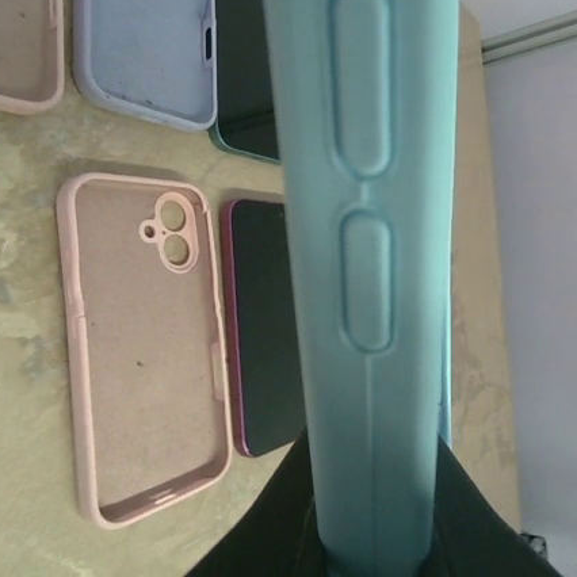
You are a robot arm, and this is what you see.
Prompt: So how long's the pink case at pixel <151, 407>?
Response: Physically, the pink case at pixel <151, 407> is about 0.152 m in length.

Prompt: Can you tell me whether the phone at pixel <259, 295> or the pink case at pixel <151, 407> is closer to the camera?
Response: Comparing the phone at pixel <259, 295> with the pink case at pixel <151, 407>, the nearer to the camera is the pink case.

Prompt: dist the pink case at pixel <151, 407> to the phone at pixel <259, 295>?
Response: The distance of the pink case at pixel <151, 407> from the phone at pixel <259, 295> is about 0.087 m.

